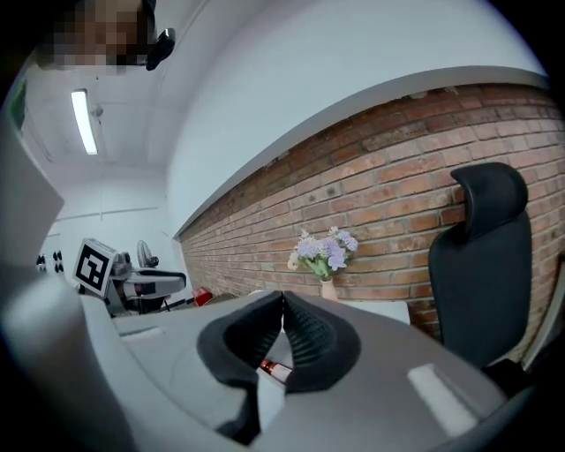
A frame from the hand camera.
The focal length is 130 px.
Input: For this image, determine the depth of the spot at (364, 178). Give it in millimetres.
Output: 412 mm
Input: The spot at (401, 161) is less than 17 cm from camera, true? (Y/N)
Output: N
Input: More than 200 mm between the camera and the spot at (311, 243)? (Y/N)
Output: Y
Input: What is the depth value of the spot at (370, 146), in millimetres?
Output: 379 mm
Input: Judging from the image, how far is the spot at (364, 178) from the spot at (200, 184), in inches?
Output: 42.3 in
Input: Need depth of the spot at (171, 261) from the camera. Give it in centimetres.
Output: 225.4 cm
